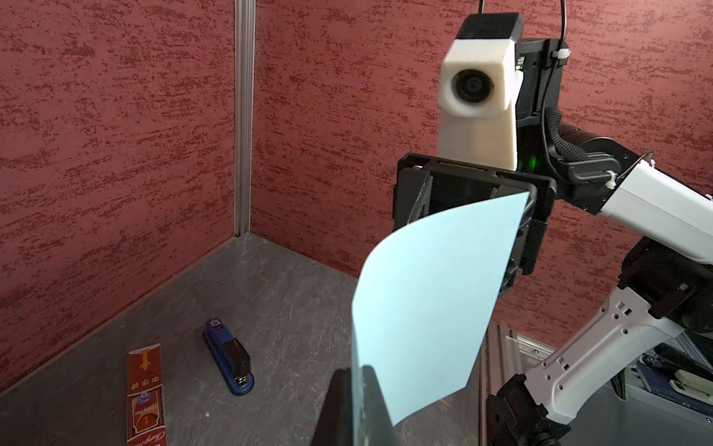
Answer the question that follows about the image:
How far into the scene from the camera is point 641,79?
54.3 cm

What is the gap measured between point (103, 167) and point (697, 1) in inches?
40.28

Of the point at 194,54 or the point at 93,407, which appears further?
the point at 194,54

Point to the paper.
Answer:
[431,306]

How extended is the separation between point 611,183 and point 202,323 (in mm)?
707

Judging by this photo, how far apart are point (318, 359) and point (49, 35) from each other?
0.65 m

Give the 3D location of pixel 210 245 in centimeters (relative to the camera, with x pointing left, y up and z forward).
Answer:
(41.1, -5.6, 87.5)

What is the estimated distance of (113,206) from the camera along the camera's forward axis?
0.58 meters

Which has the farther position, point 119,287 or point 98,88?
point 119,287

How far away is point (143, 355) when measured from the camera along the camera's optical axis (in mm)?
560

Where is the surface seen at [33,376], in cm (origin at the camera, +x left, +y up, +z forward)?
(52.6, -23.2, 51.2)

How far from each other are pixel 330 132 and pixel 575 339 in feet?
2.03

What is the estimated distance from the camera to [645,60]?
0.53m

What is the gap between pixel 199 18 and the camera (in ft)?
2.04

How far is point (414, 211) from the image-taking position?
0.611 ft

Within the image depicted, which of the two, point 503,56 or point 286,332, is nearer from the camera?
point 503,56

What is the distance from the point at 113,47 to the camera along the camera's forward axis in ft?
1.61

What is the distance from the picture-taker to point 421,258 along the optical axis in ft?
0.37
